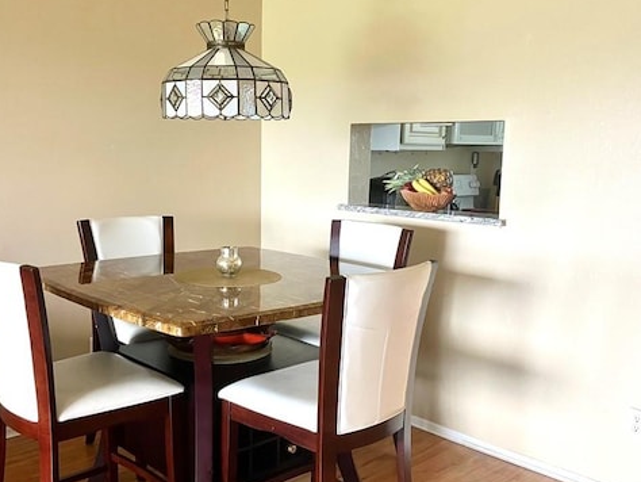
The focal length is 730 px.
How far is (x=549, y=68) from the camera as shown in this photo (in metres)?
2.79

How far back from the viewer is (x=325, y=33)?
3630mm

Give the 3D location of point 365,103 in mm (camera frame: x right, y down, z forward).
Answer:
(212, -643, 3464)

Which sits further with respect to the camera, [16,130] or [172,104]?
[16,130]

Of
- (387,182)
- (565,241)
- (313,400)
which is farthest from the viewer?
(387,182)

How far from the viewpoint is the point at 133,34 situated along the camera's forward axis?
3.38 m

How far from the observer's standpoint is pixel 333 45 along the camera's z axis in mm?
3600

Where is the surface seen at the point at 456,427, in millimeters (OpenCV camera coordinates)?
(608, 831, 3246)

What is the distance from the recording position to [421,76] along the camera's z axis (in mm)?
3217

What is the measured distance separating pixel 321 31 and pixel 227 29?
157 centimetres

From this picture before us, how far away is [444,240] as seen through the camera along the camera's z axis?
320 centimetres

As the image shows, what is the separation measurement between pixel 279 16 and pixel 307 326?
69.3 inches

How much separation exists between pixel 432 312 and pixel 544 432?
0.70 meters

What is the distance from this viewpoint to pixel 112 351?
266 cm

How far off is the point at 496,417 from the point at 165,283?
1.57 m

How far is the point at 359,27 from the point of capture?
3467 mm

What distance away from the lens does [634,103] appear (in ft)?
8.45

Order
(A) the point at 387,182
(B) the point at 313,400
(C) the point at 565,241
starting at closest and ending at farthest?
(B) the point at 313,400 → (C) the point at 565,241 → (A) the point at 387,182

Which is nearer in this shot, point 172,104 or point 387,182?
point 172,104

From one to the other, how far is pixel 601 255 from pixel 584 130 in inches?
18.1

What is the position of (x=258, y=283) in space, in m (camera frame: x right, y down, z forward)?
(-0.20, 0.14, 2.39)

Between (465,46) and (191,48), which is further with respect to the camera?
(191,48)

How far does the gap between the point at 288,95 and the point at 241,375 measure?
3.09 ft
